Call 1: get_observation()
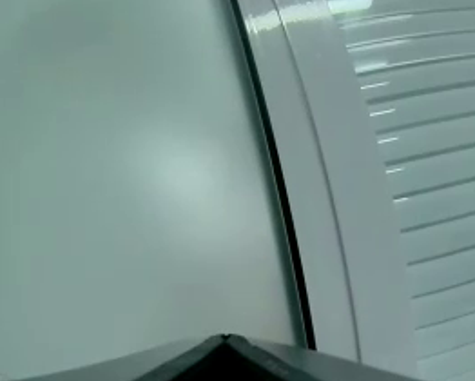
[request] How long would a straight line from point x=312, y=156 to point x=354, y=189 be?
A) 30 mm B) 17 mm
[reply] A
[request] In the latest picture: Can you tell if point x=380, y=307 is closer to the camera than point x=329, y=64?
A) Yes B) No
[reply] A
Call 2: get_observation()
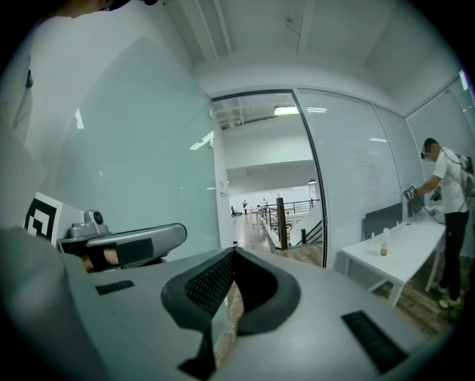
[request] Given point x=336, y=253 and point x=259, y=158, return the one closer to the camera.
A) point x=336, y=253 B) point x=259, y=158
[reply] A
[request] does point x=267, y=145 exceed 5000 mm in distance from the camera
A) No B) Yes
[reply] A
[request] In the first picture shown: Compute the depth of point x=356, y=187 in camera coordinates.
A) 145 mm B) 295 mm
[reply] A
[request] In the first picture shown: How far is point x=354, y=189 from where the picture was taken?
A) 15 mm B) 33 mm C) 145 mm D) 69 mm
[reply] C
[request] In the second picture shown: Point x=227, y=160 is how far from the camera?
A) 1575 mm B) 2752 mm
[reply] B
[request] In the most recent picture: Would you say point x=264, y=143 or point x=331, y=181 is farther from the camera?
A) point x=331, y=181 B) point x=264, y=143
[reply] B
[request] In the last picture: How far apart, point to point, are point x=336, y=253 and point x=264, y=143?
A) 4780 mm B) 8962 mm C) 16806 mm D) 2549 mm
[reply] D
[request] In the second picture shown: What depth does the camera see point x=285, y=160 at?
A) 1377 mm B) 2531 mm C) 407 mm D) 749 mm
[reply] B
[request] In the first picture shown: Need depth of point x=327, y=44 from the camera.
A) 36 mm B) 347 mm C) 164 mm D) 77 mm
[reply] C
